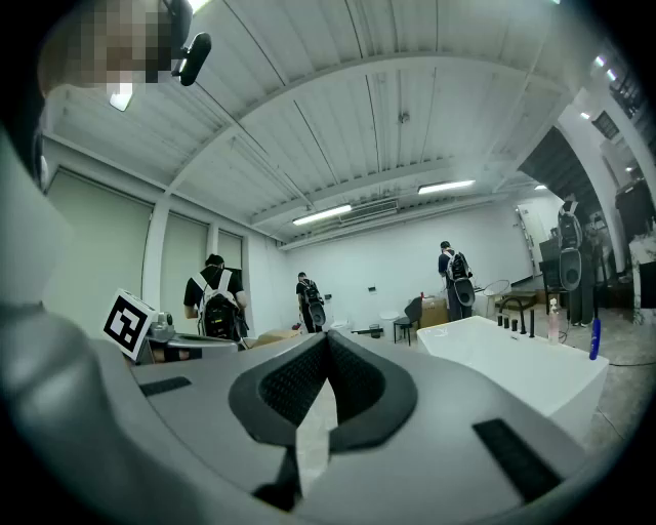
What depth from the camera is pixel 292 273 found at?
4.31 meters

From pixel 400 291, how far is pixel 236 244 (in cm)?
375.7

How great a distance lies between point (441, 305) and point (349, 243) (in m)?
2.49

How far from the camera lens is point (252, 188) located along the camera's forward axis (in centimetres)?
220.5

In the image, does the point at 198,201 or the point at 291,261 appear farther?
the point at 291,261

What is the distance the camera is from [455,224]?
316.8cm

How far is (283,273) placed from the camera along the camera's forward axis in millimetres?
4119

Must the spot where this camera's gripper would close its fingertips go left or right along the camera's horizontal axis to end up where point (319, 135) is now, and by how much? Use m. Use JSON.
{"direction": "left", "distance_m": 0.118}

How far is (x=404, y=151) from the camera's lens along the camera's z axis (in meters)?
1.88

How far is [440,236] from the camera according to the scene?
3.26 meters

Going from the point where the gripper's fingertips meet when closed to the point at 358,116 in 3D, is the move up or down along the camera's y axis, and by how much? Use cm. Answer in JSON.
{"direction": "up", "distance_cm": 162.1}

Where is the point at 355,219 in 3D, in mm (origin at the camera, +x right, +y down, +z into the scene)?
(560, -853, 3356)

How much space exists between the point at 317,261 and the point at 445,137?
3712 millimetres

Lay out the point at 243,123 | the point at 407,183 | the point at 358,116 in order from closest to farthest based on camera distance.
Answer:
the point at 243,123 → the point at 358,116 → the point at 407,183

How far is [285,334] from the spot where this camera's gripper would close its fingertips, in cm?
211.8

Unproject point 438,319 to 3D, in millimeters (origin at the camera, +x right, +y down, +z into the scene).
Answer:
(1933, 1089, 2345)

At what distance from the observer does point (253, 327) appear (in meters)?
2.79

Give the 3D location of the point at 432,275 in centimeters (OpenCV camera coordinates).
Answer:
(232.9, 38.5, 316.6)

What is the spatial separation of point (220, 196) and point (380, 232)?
347.4 cm

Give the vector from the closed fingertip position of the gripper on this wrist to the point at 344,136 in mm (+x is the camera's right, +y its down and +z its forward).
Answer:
(191, -1540, 1506)

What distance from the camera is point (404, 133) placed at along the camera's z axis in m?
1.58

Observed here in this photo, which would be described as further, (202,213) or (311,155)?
(202,213)

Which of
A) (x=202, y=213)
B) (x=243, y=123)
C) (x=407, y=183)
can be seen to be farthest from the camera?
(x=407, y=183)

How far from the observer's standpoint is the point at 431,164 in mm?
2032

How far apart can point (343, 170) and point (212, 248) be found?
8.161 feet

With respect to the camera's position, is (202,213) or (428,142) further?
(202,213)

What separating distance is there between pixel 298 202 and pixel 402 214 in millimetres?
2247
